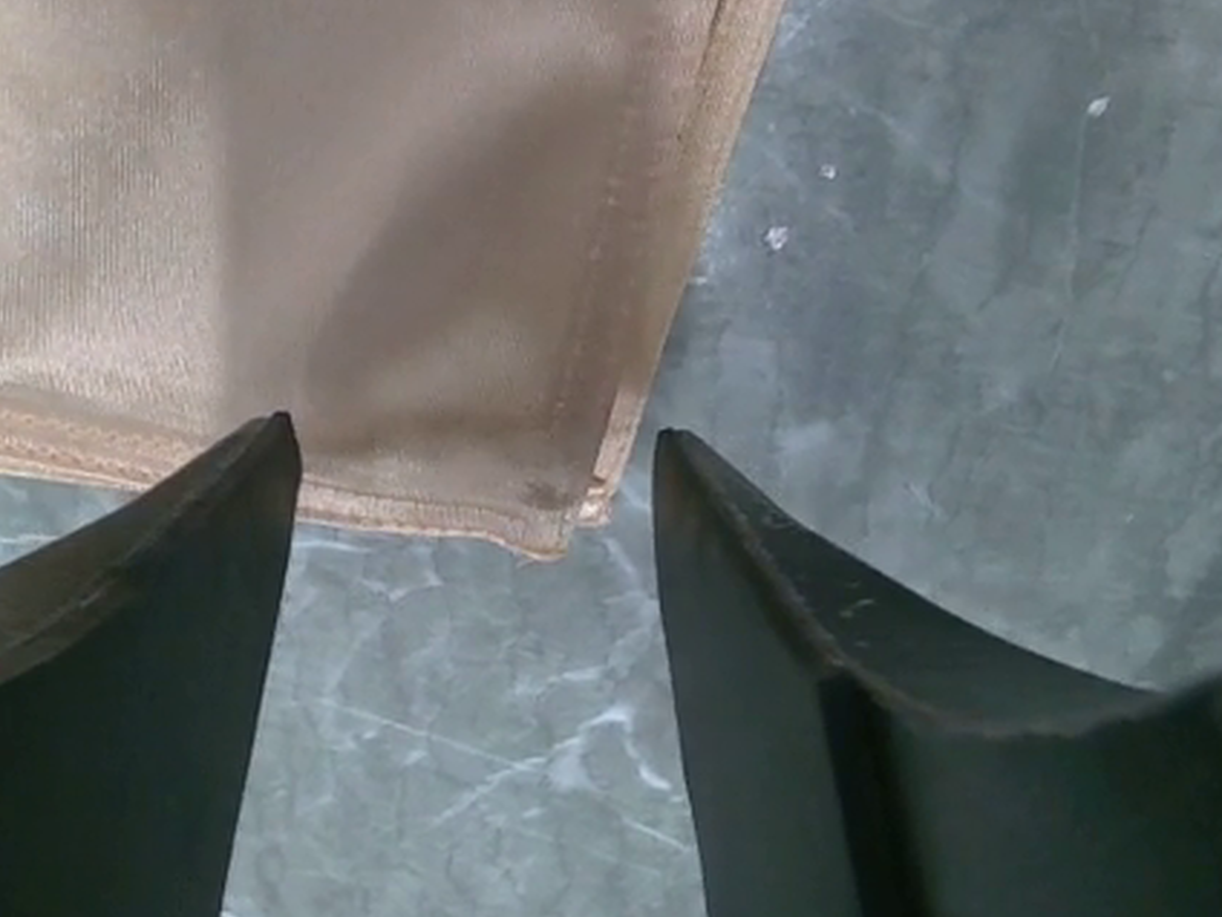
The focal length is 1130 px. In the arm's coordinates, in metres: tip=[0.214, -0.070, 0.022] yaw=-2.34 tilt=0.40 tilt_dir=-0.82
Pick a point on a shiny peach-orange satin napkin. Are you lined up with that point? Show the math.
Shiny peach-orange satin napkin: pixel (154, 30)
Going straight down, the gripper lands at: (476, 387)
Gap right in the picture ≈ -0.039 m
Gap up in the picture ≈ 0.053 m
Picture right, in the arm's axes = (cos(yaw), sin(yaw)) = (cos(-2.34), sin(-2.34)) = (-0.696, -0.718)
Picture up, in the arm's axes = (-sin(yaw), cos(yaw)) = (0.718, -0.696)
Move = gap right · picture right + gap up · picture up = -0.039 · (-0.696, -0.718) + 0.053 · (0.718, -0.696) = (0.065, -0.009) m
Goal = tip + move = (0.214, -0.070) + (0.065, -0.009) = (0.279, -0.079) m
Distance to move = √(0.065² + (-0.009)²) = 0.066 m
Lined up (within 0.02 m)? 0.066 ≥ 0.02, so no
